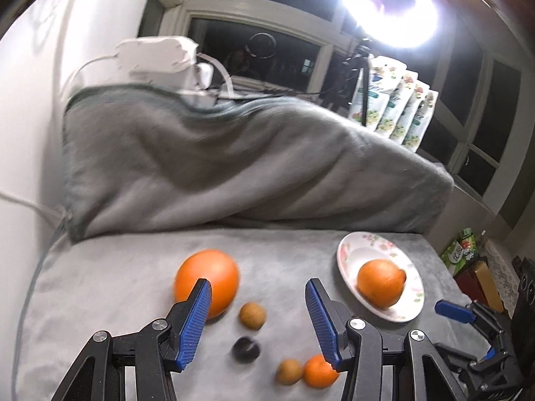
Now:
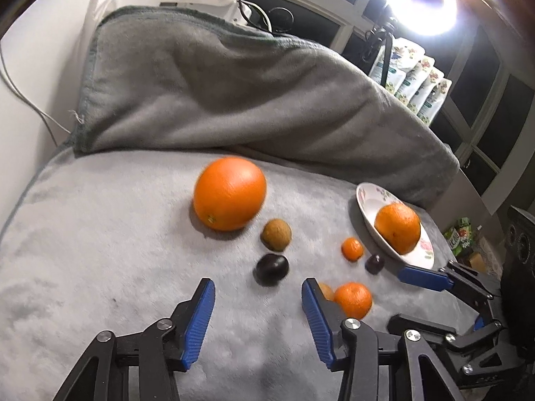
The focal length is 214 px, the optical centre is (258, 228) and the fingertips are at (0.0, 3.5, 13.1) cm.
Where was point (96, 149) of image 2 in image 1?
[89, 235]
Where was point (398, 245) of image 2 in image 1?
[379, 302]
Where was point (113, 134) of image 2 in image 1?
[100, 223]
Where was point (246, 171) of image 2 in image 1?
[217, 264]
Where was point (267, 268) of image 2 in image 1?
[241, 351]
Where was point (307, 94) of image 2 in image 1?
[277, 158]
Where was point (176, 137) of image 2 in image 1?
[157, 221]
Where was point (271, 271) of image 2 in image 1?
[245, 354]
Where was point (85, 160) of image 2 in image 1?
[81, 247]
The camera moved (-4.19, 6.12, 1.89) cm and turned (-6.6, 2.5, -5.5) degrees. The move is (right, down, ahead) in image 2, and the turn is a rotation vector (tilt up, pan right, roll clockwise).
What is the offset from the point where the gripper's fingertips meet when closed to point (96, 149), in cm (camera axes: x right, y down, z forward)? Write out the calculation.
In image 1: (89, 235)
Lens distortion: too large to triangulate
Estimated depth ≈ 19.8 cm
Right of the camera ≈ -20.4 cm
Down from the camera ≈ -10.0 cm
From the fingertips = (right, down, depth) - fingertips = (-20.4, -10.0, 19.8) - (0.0, 3.5, 13.1) = (-20.4, -13.5, 6.7) cm
Would closing now pinch that exact spot? no
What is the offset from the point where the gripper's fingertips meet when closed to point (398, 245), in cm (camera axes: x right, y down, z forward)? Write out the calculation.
In image 1: (379, 302)
Lens distortion: too large to triangulate
Estimated depth ≈ 23.3 cm
Right of the camera ≈ 18.1 cm
Down from the camera ≈ 2.2 cm
From the fingertips = (right, down, depth) - fingertips = (18.1, 2.2, 23.3) - (0.0, 3.5, 13.1) = (18.1, -1.3, 10.2) cm
Would closing now pinch that exact spot? no
